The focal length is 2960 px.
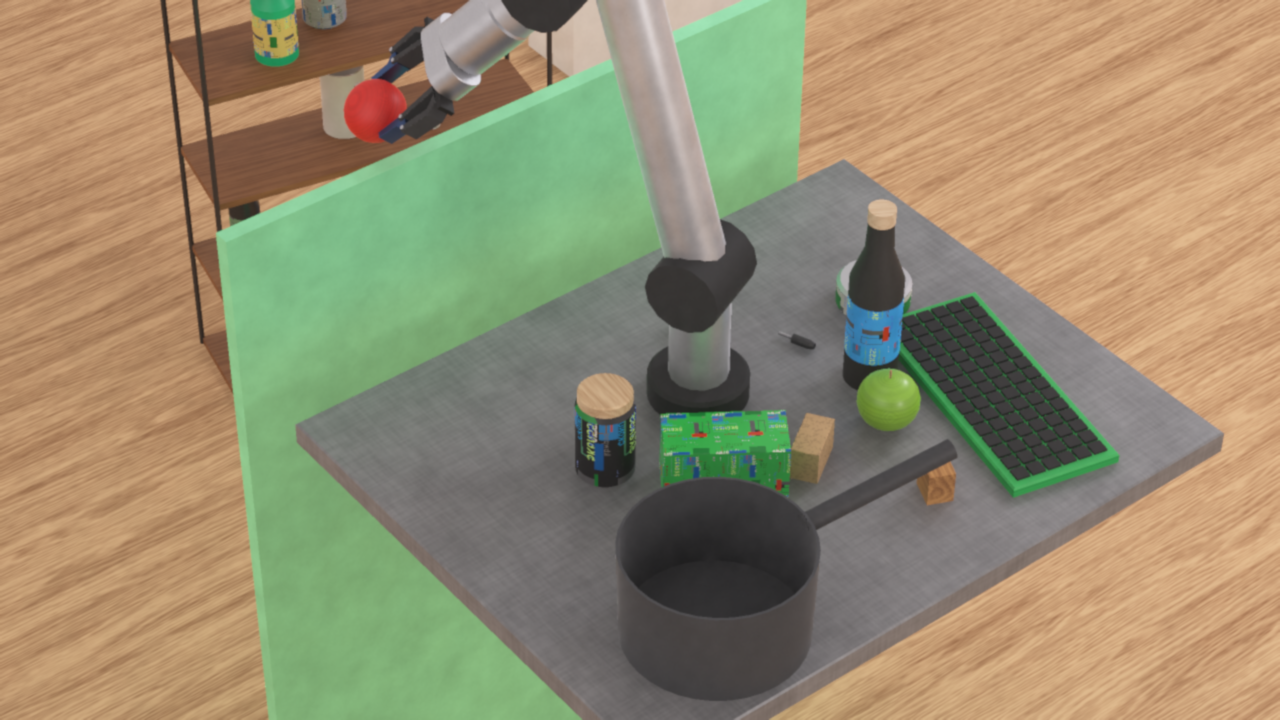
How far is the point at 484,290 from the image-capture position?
134.20 inches

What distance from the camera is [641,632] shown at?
2.863 meters

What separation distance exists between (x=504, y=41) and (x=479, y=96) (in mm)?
1482

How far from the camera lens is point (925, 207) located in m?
4.990

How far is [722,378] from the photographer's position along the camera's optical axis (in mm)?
3180

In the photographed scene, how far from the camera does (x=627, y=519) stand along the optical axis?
9.547 ft

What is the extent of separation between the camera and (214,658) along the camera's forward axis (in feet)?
13.732

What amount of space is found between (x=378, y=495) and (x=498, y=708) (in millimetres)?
836

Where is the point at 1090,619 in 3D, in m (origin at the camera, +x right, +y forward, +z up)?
(0.648, 4.257, -0.373)

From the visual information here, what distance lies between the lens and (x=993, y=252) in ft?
16.073

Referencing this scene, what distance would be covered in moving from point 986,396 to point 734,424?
30.4 cm

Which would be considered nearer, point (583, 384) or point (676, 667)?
point (676, 667)

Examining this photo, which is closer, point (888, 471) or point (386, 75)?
point (888, 471)

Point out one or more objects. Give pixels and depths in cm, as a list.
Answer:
- block (938, 485): 307.6 cm
- plug (799, 340): 327.8 cm

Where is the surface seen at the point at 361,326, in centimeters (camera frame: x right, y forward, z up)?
(-31.1, 330.8, 3.7)

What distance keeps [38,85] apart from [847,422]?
2483 millimetres

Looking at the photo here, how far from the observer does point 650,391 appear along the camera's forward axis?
3.191 meters

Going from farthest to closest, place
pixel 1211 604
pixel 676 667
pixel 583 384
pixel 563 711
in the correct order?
1. pixel 1211 604
2. pixel 563 711
3. pixel 583 384
4. pixel 676 667
